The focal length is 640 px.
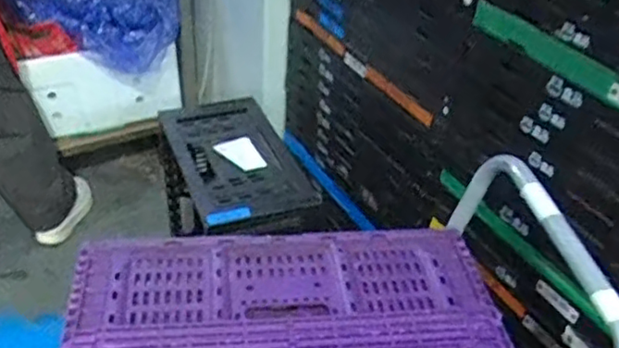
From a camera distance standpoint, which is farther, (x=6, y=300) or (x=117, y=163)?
(x=117, y=163)

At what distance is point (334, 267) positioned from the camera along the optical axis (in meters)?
0.951

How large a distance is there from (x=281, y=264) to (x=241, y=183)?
0.872 feet

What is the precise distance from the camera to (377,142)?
131.9 centimetres

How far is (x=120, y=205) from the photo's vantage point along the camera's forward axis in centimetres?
196.2

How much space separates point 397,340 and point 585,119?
378 mm

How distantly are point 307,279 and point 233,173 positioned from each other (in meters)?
0.336

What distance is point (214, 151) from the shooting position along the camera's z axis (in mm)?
1252

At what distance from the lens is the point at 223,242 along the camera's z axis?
3.178 feet

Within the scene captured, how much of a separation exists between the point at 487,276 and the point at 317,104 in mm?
583

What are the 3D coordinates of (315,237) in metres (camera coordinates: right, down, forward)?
(0.010, 0.100, 1.006)

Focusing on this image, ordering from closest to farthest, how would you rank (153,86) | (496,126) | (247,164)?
(496,126) < (247,164) < (153,86)

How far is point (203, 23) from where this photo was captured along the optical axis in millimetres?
1752

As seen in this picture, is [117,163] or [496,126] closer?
[496,126]

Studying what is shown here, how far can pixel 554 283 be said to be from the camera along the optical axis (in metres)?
0.955

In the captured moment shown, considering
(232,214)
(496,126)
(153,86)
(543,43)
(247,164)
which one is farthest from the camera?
(153,86)

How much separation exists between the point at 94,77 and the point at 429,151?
1062mm

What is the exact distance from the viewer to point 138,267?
3.008ft

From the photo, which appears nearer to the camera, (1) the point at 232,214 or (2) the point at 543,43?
(2) the point at 543,43

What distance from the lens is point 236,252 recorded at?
0.960 metres

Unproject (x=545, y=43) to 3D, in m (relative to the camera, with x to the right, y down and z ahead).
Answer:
(0.311, -0.171, 0.845)

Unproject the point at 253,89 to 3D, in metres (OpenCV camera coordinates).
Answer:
(-0.144, -0.216, 1.635)

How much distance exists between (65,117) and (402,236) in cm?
117.5
